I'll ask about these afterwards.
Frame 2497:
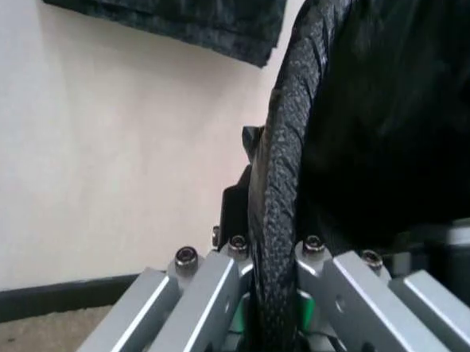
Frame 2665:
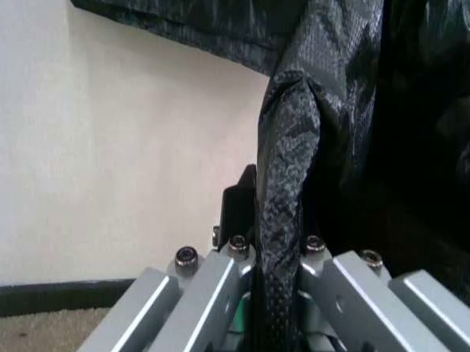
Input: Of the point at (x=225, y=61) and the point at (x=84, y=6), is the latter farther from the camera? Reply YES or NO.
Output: NO
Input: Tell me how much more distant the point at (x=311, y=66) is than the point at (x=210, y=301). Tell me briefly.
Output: 1.2 inches behind.
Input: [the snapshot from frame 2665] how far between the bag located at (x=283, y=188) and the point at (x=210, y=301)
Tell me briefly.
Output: Around 1.5 inches, point to point.
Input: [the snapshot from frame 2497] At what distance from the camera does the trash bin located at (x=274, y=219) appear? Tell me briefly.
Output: Approximately 3.5 inches.
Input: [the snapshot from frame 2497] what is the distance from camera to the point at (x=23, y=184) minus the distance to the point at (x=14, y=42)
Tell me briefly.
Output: The point at (x=23, y=184) sits 2.6 inches further back.
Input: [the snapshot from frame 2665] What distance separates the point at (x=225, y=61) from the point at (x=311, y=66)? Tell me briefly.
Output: Roughly 12.3 inches in a straight line.
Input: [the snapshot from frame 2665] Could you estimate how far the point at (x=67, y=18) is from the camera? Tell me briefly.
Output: It's 12.2 inches away.
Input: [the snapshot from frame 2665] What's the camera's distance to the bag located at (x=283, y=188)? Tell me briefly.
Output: I'd say 3.5 inches.
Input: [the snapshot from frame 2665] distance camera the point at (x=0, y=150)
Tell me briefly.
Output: It's about 13.6 inches away.
